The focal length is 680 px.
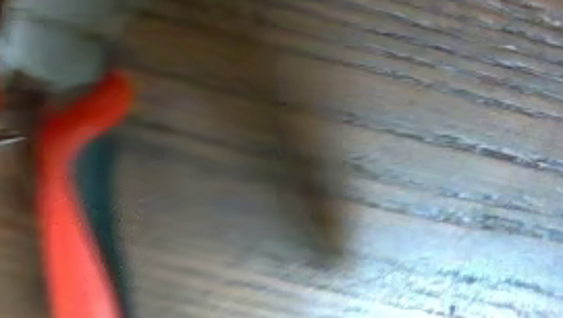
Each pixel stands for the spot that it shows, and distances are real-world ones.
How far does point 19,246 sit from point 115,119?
0.025 m

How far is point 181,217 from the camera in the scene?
0.325 feet

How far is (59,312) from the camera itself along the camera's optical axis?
0.312 feet

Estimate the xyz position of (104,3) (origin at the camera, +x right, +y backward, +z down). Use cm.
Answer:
(-2.2, -8.0, -1.9)

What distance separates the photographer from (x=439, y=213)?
0.108m

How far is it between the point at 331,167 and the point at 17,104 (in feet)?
0.148

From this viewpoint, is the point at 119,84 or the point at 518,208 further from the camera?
the point at 518,208

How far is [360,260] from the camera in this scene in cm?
10.9

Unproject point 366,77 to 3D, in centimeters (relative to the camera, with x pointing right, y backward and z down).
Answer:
(1.1, -9.6, -1.1)

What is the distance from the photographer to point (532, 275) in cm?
11.6

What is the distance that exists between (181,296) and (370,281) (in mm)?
30

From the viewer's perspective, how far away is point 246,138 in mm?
96

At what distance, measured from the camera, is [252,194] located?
10.0cm

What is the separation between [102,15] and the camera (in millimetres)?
81

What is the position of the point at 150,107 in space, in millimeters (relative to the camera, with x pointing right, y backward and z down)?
(-18, -91, -7)

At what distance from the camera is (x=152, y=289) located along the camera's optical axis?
4.08 inches

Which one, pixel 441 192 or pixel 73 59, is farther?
pixel 441 192

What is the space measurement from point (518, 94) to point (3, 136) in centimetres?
7.2

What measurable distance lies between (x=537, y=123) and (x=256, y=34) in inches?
1.70
